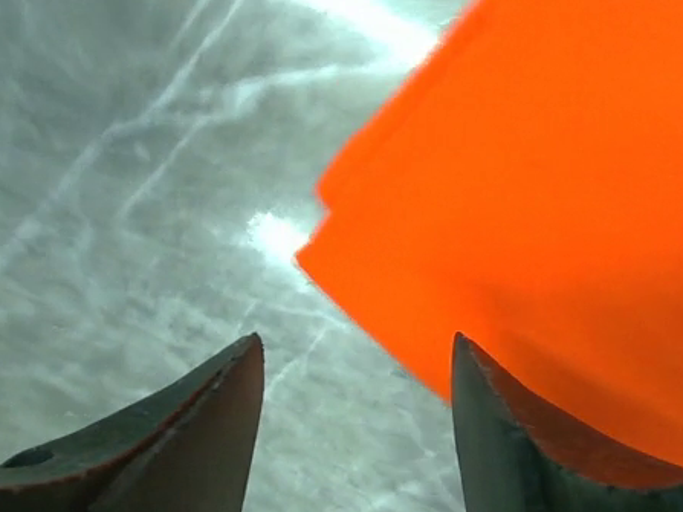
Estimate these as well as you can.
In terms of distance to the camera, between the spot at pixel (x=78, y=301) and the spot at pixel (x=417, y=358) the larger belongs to the spot at pixel (x=78, y=301).
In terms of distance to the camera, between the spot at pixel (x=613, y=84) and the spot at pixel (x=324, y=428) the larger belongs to the spot at pixel (x=324, y=428).
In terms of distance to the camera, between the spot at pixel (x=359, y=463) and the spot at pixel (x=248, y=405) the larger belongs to the spot at pixel (x=359, y=463).
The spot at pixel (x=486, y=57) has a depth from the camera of 21.1 centimeters.
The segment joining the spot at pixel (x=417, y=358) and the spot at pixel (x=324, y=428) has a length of 5.9 centimeters.
